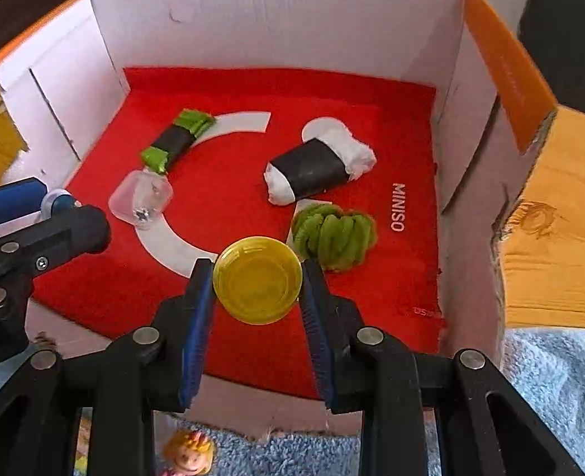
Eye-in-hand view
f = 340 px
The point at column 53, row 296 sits 17 cm from the camera.
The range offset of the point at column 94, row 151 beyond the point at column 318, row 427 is 14 cm.
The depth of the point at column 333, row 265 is 17 cm.
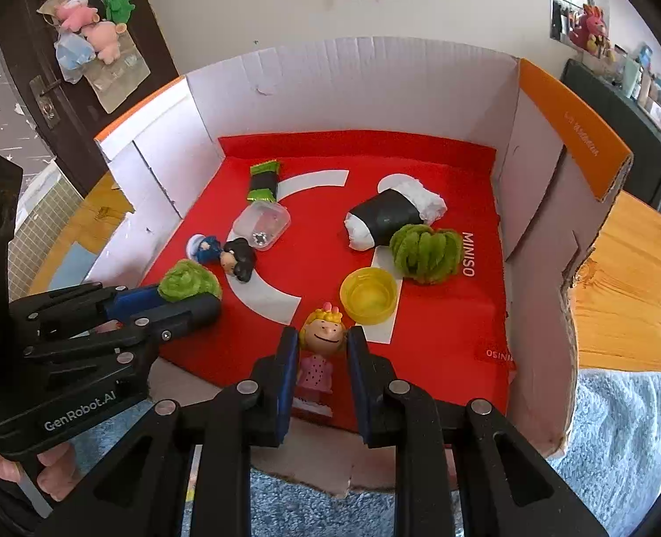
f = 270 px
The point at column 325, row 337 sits 11 cm from the camera.
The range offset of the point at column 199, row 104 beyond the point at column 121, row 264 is 4 cm.
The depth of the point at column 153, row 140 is 17 cm.
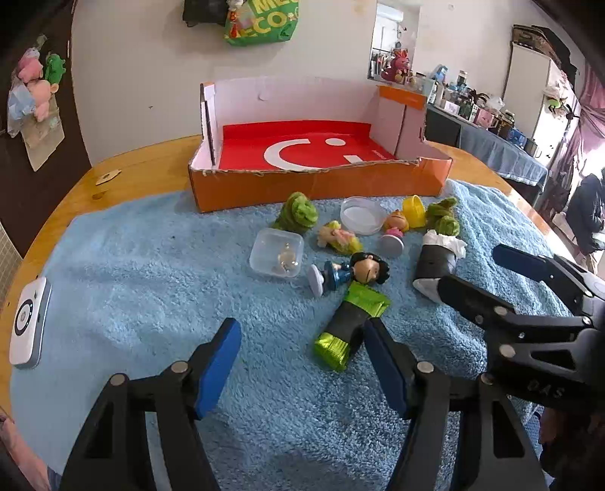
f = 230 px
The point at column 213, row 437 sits 9 cm from the camera.
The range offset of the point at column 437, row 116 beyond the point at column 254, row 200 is 55 cm.
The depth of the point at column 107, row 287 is 14 cm.
